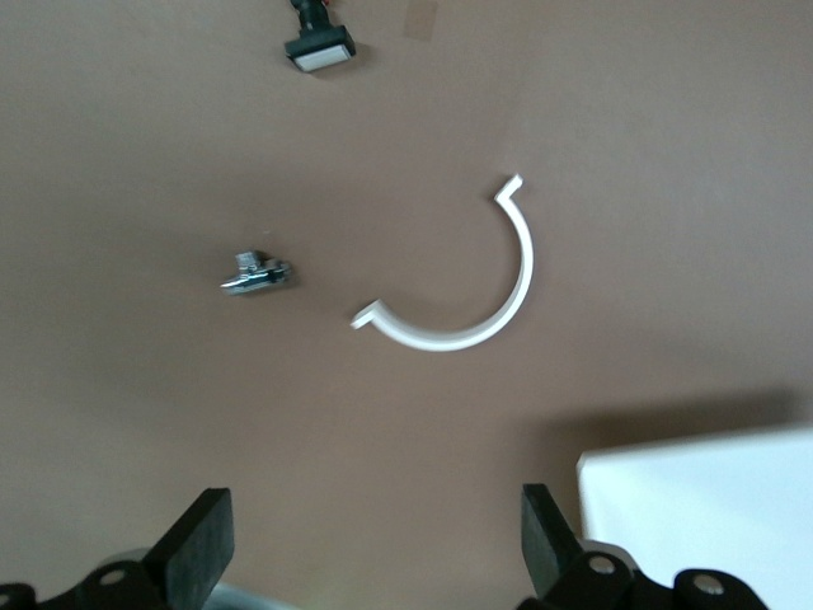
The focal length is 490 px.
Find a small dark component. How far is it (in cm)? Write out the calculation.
Position in the image: (261, 272)
Endpoints: (251, 252), (258, 288)
Span in pixels = sqrt((258 - 251)**2 + (288 - 252)**2) = 37 px
True span ~ 3.4 cm
Depth = focal length * true span / span in pixels = 490 * 3.4 / 37 = 45.0 cm
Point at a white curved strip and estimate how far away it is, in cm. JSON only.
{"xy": [416, 337], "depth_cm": 45.6}
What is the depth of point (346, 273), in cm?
45.8
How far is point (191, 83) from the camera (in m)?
0.420
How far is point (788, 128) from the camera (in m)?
0.392
